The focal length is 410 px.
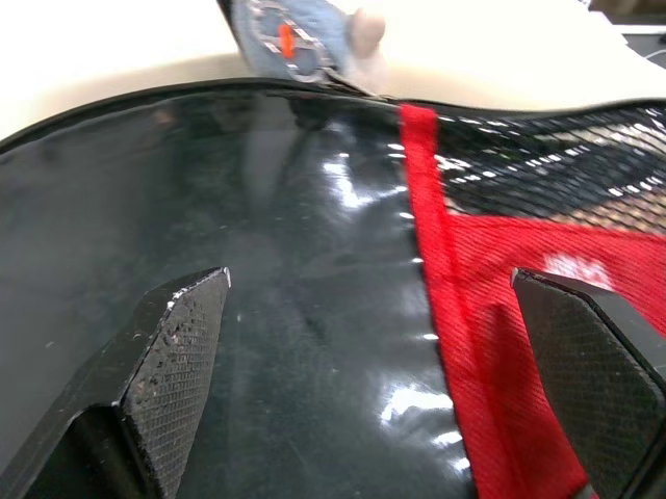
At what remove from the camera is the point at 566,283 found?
0.09 metres

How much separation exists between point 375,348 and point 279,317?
27 millimetres

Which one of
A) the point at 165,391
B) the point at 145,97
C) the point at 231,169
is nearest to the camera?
the point at 165,391

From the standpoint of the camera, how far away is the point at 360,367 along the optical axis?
0.355 feet

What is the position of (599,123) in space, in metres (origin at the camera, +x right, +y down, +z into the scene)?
(0.100, -0.049, 0.151)

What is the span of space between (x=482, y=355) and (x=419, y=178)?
0.06 metres

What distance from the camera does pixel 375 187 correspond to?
13.4cm

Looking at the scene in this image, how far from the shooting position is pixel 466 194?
13.2 centimetres

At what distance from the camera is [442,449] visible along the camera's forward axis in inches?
3.86

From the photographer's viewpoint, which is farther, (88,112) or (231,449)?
(88,112)

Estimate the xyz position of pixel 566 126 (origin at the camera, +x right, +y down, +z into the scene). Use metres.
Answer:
(0.086, -0.046, 0.148)

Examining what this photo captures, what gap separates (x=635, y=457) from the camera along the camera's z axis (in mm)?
62

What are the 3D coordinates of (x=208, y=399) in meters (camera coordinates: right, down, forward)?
(-0.029, 0.035, 0.098)

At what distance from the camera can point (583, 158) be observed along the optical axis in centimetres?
14.0

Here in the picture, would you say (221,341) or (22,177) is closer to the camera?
(221,341)

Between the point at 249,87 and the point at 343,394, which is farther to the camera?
the point at 249,87

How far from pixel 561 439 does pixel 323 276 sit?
73 millimetres

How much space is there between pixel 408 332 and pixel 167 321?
0.07 m

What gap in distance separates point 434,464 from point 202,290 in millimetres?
67

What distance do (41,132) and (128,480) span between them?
13.9 centimetres

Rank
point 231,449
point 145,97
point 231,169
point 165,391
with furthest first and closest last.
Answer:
point 145,97
point 231,169
point 231,449
point 165,391

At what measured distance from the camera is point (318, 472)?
0.309 feet

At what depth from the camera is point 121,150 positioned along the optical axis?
0.14 metres
